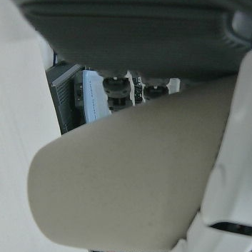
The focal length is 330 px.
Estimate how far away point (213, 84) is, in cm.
10.9
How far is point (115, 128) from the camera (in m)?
0.119
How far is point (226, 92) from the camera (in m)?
0.105
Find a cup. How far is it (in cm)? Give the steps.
Location: (126, 180)
Edge pixels: (123, 111), (167, 250)
Span in the image = sqrt((167 - 123)^2 + (250 - 111)^2) = 146 px
Real span: about 5.3 cm
Depth = focal length * real span / span in the image = 330 * 5.3 / 146 = 12.0 cm
